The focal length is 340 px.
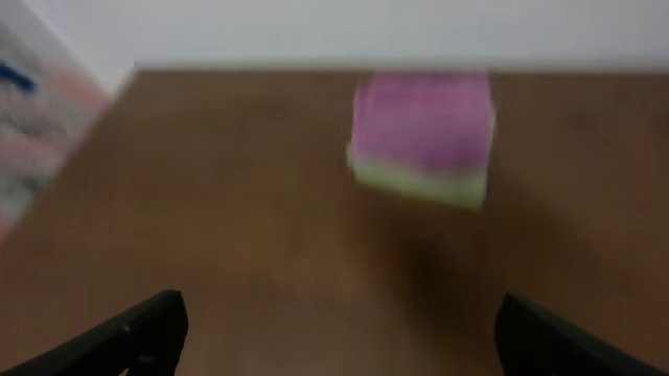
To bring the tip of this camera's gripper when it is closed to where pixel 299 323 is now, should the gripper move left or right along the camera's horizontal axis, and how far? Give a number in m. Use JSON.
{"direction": "left", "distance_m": 0.035}

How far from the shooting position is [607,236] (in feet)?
1.08

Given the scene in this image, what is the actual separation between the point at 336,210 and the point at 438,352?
180mm

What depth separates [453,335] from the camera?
0.997 feet

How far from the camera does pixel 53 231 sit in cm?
45.1

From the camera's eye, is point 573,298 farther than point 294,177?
No

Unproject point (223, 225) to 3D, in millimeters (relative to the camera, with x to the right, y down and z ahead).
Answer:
(-137, 44, 411)

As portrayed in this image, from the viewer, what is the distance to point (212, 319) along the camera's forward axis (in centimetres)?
34.9

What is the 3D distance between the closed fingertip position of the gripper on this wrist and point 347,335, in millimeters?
248

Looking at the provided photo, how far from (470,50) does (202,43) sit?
447 millimetres

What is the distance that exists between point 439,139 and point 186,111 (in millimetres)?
398

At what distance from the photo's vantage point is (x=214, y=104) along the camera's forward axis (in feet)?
1.78

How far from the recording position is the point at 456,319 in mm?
311

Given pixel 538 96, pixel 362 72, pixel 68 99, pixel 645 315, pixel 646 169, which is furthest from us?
pixel 68 99

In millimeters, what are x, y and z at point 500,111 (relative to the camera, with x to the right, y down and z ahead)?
(213, -101, 438)

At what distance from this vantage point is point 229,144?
48.6cm

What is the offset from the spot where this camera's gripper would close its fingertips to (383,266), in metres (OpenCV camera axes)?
(0.049, 0.047, 0.255)

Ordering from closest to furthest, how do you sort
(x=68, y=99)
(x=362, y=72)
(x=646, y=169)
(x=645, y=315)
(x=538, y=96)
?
1. (x=645, y=315)
2. (x=646, y=169)
3. (x=538, y=96)
4. (x=362, y=72)
5. (x=68, y=99)

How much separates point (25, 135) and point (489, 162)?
83.7 centimetres

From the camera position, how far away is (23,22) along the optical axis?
2.059 feet

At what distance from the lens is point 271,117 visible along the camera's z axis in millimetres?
503

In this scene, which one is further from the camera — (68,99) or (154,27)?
(68,99)

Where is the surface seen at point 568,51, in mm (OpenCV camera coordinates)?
(319, -189, 461)

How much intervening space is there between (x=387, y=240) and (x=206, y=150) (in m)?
0.29

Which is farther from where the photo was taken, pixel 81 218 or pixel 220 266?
pixel 81 218

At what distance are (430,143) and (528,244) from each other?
0.15 m

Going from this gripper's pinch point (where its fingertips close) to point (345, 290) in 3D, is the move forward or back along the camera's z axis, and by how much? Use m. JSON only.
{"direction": "forward", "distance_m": 0.247}
